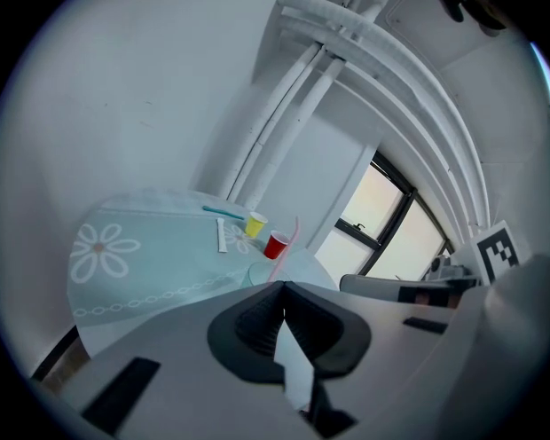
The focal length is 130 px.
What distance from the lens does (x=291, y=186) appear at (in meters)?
0.961

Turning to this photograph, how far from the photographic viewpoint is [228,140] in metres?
0.846

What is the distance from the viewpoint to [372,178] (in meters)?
1.243

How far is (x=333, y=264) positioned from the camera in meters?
1.486

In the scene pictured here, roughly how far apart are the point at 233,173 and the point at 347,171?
83.0 cm

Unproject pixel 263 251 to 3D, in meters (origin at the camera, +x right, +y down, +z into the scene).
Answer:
(-0.040, 0.106, 0.443)

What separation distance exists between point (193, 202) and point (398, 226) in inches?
79.63

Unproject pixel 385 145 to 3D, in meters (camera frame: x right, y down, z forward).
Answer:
(1.047, -0.708, 0.947)

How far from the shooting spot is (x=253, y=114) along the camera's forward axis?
80.3cm

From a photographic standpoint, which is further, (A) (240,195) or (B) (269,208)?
(B) (269,208)

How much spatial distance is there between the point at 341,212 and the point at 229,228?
88.9cm

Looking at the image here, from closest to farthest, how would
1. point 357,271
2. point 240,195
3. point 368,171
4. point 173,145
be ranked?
point 173,145 < point 240,195 < point 368,171 < point 357,271

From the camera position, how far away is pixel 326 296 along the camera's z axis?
0.074 m

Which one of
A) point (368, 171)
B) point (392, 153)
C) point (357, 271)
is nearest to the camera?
point (392, 153)

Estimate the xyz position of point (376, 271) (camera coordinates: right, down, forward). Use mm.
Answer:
(1403, 730, 1517)

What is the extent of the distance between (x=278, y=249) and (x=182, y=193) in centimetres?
45.6

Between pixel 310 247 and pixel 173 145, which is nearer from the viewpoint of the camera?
pixel 173 145

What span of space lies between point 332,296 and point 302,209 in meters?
0.967

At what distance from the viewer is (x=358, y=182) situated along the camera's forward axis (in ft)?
3.080

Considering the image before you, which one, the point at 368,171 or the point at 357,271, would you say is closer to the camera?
the point at 368,171

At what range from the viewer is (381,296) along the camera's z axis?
0.276 ft

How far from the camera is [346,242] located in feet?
4.605

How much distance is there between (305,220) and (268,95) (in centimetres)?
100.2
